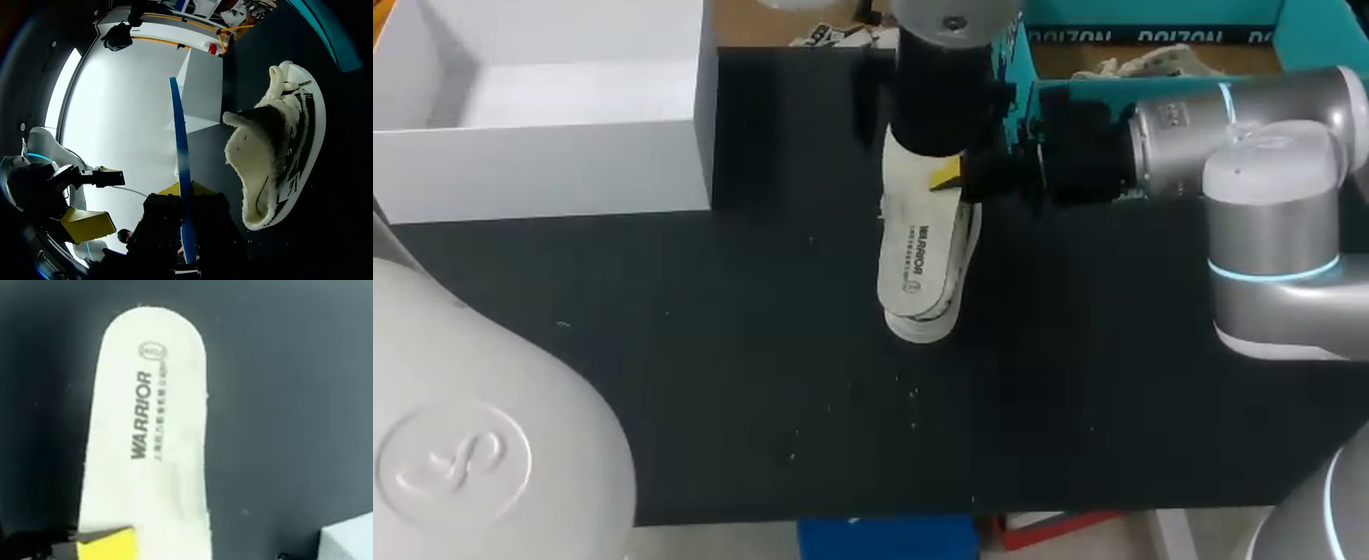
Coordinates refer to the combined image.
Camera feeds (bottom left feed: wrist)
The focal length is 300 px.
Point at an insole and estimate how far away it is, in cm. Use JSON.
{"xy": [144, 463], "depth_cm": 16.9}
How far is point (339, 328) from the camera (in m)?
0.309
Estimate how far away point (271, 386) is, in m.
0.321
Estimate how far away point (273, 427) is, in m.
0.334
